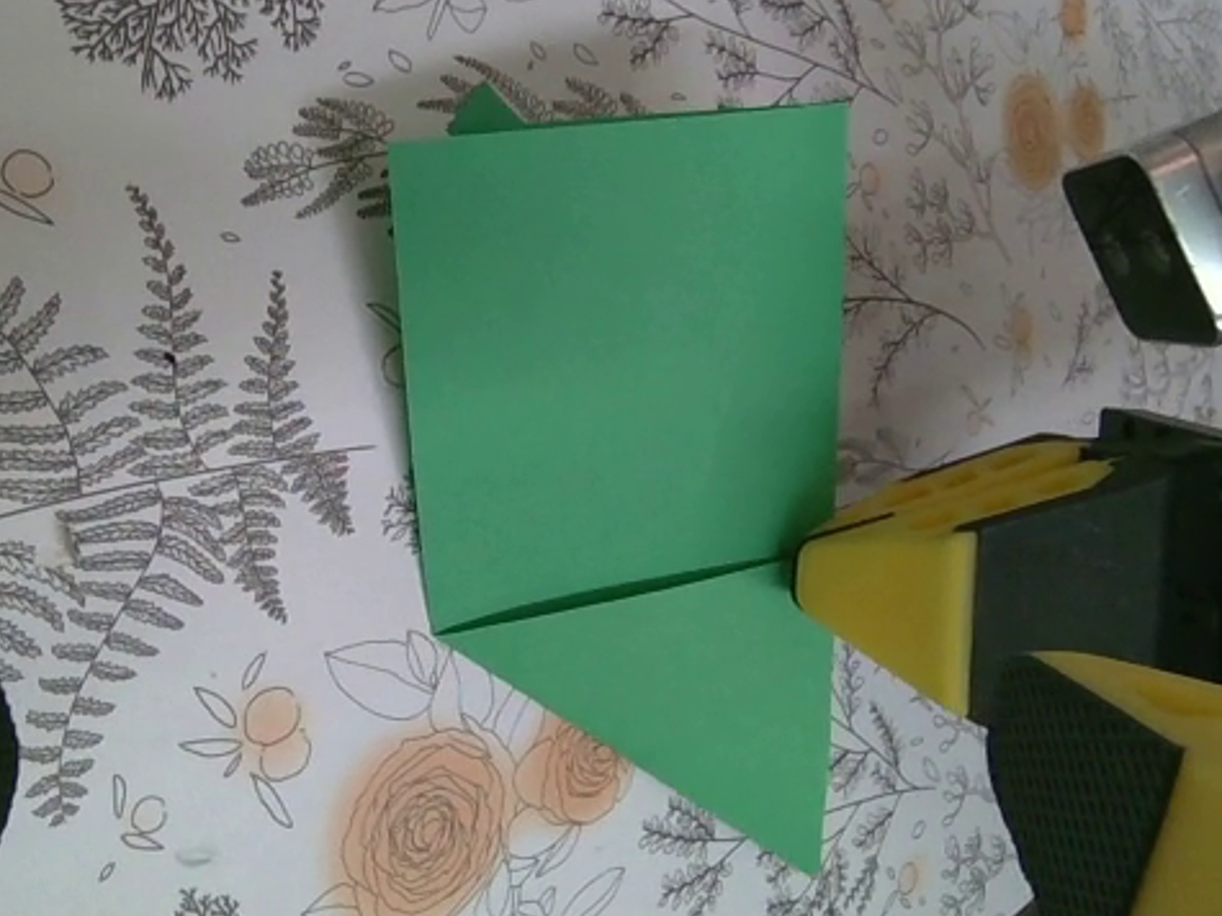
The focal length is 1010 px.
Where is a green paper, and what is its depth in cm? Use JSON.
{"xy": [703, 680], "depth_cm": 21.9}
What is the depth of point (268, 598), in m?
0.18
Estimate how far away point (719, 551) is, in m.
0.21
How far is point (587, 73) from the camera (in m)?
0.22
